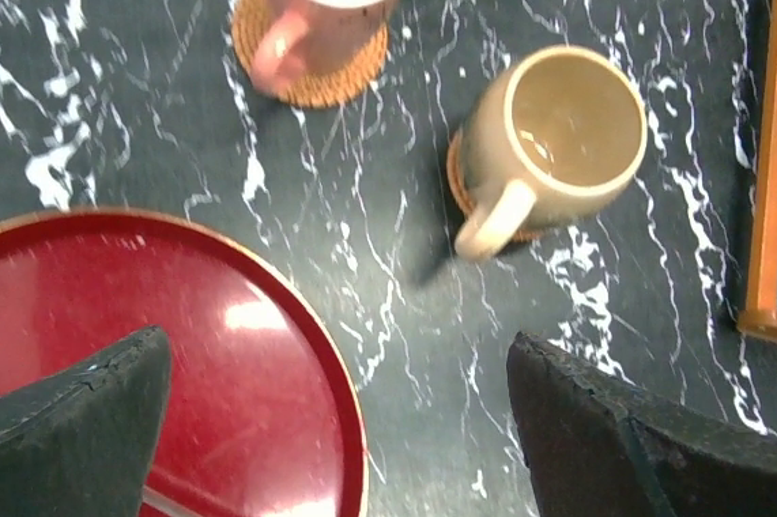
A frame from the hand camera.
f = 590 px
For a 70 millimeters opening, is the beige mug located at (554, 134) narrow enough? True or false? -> false
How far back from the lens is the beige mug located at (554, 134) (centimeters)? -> About 38.2 centimeters.
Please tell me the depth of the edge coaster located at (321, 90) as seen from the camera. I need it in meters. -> Depth: 0.395 meters.
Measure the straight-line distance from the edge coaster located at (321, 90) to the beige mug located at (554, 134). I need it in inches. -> It comes to 6.1 inches.
